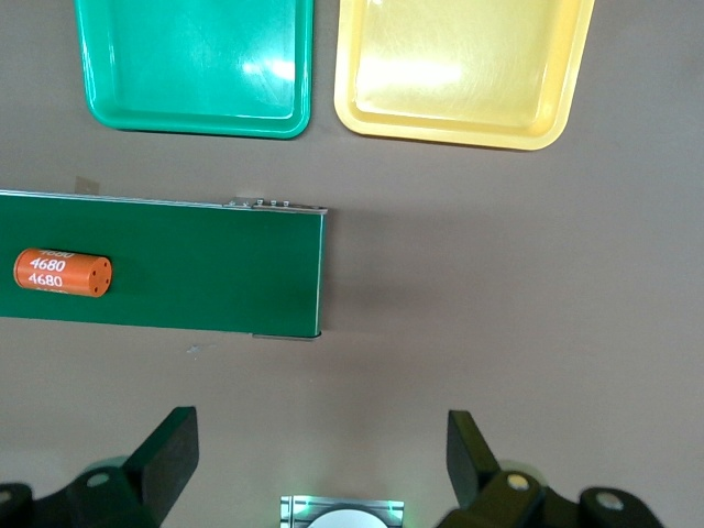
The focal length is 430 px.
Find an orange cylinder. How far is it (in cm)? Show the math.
Location: (47, 270)
Endpoints: (60, 291), (65, 252)
Span in the image = sqrt((65 - 60)^2 + (291 - 252)^2) = 39 px
Physical span: about 4.4 cm
Depth = focal length * physical span / span in the image = 430 * 4.4 / 39 = 48.5 cm
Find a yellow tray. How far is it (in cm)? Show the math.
Location: (470, 72)
Endpoints: (336, 74), (576, 74)
Span in the image = 576 - 336 = 240 px
Physical span: about 26.7 cm
Depth = focal length * physical span / span in the image = 430 * 26.7 / 240 = 47.8 cm
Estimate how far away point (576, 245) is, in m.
0.550
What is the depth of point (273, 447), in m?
0.646
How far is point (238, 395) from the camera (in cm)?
61.9
